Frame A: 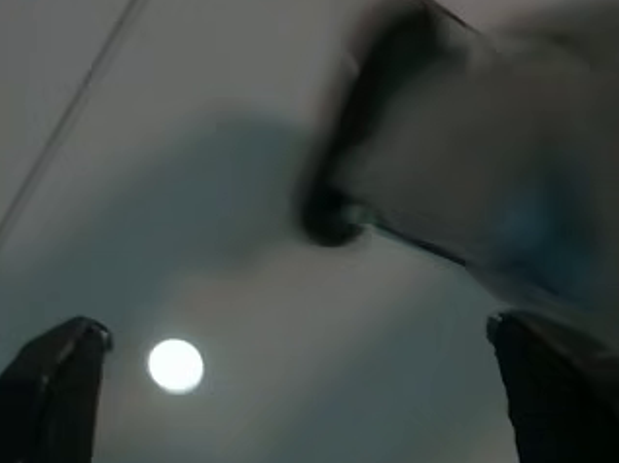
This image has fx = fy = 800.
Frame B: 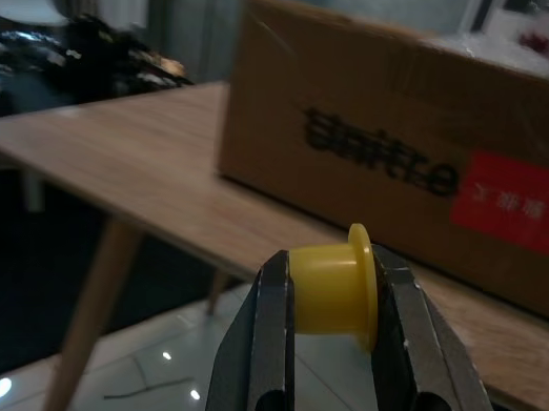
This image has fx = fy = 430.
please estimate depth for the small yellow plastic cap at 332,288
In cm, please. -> 9.4 cm
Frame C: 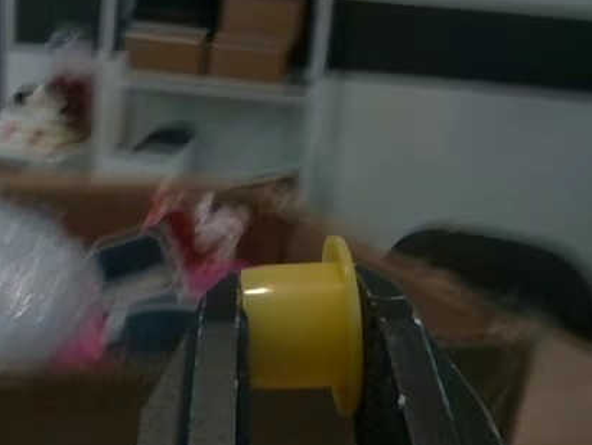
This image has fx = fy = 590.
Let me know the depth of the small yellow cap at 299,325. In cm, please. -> 9.6 cm
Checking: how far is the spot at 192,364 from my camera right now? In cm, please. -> 7.8 cm
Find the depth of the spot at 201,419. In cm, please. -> 7.0 cm
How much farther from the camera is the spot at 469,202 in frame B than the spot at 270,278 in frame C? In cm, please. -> 32.1 cm
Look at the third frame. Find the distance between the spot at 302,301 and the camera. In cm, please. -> 9.8 cm
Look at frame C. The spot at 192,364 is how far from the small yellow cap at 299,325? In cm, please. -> 2.3 cm
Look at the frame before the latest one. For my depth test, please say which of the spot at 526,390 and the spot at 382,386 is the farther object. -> the spot at 526,390
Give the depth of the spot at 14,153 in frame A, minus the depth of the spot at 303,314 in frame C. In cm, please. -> 53.7 cm
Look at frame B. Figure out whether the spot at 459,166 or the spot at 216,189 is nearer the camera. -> the spot at 459,166
